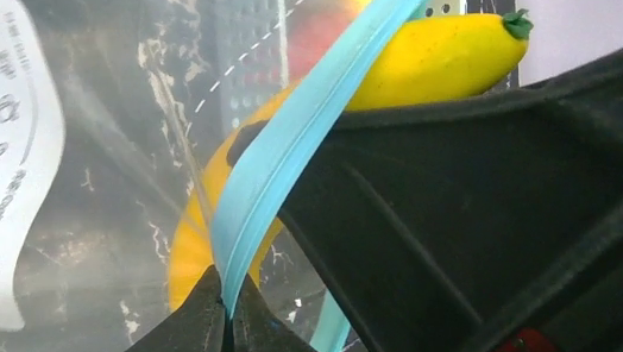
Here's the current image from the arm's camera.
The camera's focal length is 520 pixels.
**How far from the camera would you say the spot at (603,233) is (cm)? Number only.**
8.2

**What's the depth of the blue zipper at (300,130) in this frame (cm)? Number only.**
11.8

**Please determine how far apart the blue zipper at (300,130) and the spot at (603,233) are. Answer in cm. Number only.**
6.1

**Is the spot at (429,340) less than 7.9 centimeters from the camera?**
no

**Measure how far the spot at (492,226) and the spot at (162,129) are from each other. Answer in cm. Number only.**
29.3

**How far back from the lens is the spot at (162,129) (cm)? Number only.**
35.9

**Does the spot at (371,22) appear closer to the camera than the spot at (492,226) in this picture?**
no

